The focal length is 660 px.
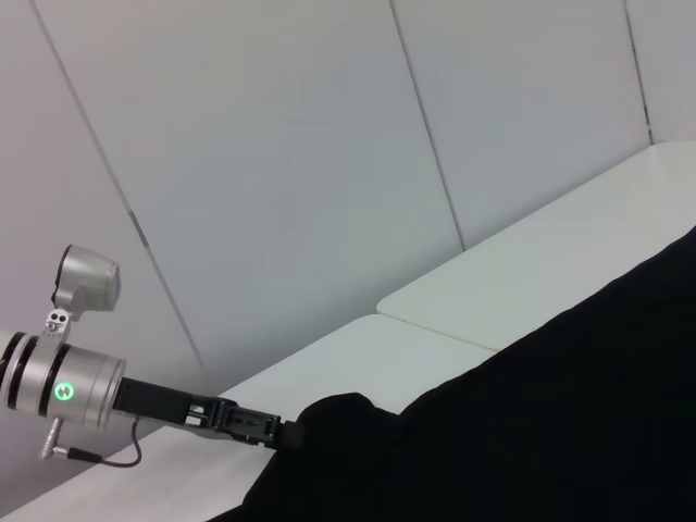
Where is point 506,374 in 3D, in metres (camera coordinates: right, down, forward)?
(0.133, 0.098, 0.580)

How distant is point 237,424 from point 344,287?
0.355 metres

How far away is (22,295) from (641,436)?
0.619 meters

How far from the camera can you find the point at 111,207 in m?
0.737

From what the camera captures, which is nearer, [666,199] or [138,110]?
[138,110]

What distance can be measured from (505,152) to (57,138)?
584 millimetres

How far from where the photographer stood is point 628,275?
674 millimetres

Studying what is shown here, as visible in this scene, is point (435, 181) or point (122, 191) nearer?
point (122, 191)

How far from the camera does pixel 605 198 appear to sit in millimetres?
924

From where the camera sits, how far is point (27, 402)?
19.03 inches

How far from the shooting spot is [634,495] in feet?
1.345

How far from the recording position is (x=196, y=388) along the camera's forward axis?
824 mm

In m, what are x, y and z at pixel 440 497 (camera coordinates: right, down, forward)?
(0.060, 0.163, 0.461)

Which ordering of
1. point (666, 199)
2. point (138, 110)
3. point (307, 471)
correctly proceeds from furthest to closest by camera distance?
point (666, 199) > point (138, 110) > point (307, 471)

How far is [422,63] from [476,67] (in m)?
0.086

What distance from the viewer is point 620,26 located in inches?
39.28

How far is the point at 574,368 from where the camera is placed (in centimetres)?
55.4

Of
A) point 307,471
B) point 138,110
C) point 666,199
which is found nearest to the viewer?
point 307,471

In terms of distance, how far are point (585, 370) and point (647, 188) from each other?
449 millimetres

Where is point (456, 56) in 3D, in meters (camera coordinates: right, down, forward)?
(0.135, -0.276, 0.882)

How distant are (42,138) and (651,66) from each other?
2.800 feet

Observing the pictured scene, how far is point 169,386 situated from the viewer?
2.655ft
